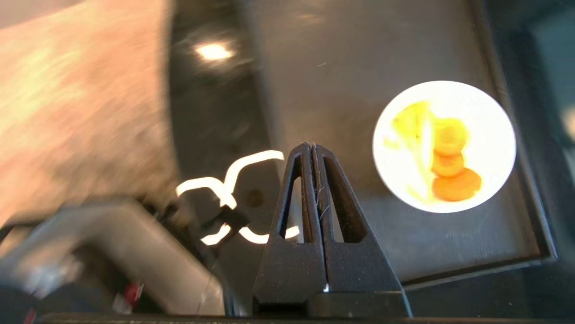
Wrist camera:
Since the scraps won't move, the tray at x=360, y=40 must go to the right in the image to meet it.
Toward the dish at x=489, y=113, the tray at x=360, y=40 must move in the image in this vertical direction: down.
The horizontal direction the tray at x=360, y=40 must move in the image to reach the dish at x=489, y=113 is right.
The way the scraps must go, vertically in the frame, to land at the dish at x=489, y=113 is up.
